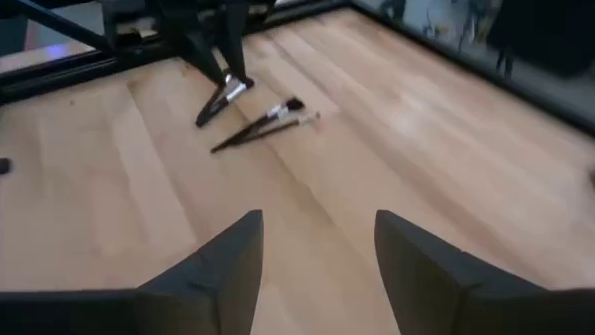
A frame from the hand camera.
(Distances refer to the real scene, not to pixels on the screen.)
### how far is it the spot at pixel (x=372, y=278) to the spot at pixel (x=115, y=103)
0.469 m

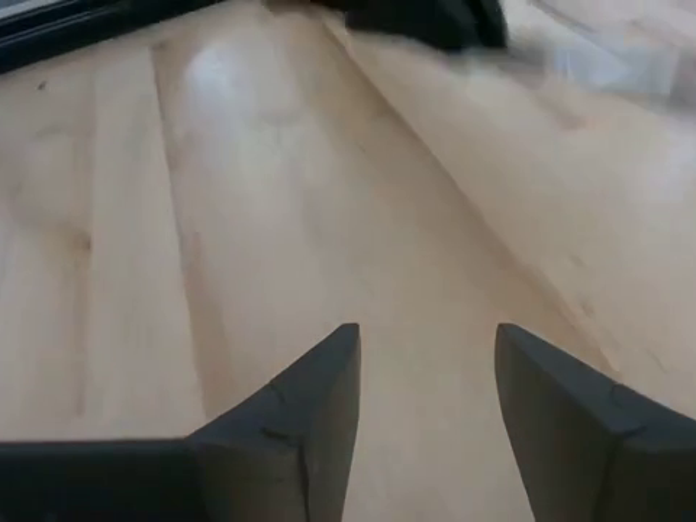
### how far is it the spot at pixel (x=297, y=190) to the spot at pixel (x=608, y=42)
0.216 m

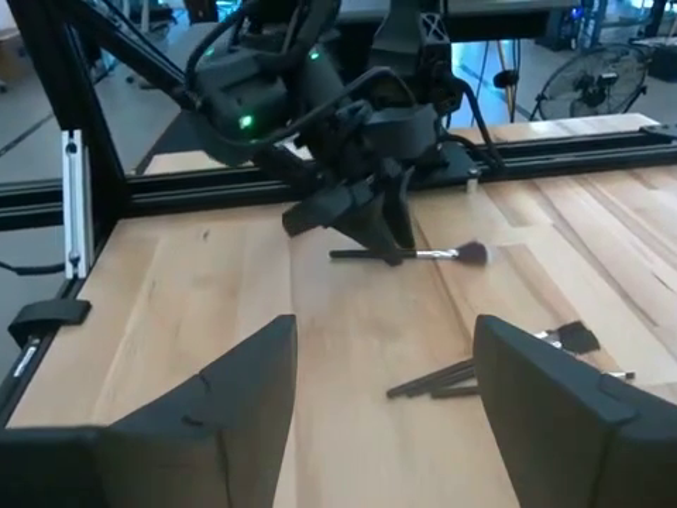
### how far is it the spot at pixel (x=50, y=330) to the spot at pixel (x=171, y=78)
0.261 m

